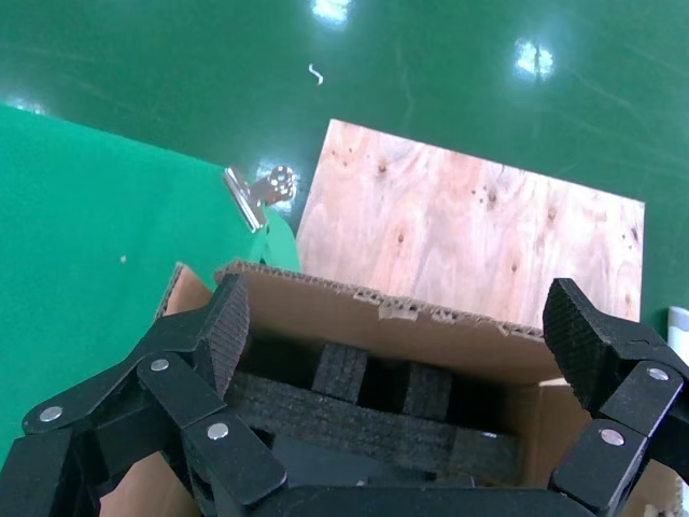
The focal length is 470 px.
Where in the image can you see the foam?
(363, 415)

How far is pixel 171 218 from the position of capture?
433 mm

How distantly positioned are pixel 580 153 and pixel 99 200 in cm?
51.9

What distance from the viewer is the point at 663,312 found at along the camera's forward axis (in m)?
0.499

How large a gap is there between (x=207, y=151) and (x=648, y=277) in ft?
1.696

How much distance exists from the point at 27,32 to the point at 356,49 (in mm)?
383

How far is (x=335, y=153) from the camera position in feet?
1.749

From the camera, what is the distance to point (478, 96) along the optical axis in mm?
559

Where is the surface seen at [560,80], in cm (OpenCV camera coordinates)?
(26.7, -22.1, 56.6)

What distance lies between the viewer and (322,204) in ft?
1.696

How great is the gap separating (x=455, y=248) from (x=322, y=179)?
0.166 metres

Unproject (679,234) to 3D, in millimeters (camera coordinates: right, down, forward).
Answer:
(390, -28, 522)

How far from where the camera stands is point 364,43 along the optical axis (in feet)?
1.878

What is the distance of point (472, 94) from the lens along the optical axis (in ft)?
1.834

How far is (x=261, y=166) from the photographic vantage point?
531 millimetres
